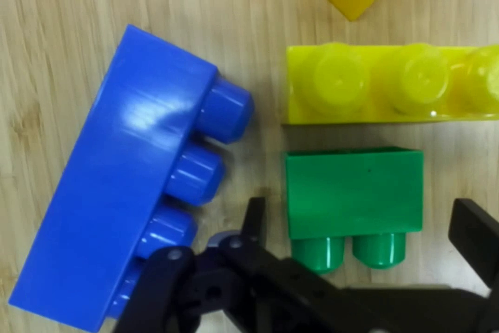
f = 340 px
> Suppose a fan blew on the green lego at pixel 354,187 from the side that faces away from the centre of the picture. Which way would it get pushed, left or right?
left
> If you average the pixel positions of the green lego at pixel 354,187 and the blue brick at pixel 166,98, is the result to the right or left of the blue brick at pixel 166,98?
right
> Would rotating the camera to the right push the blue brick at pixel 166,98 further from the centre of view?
yes
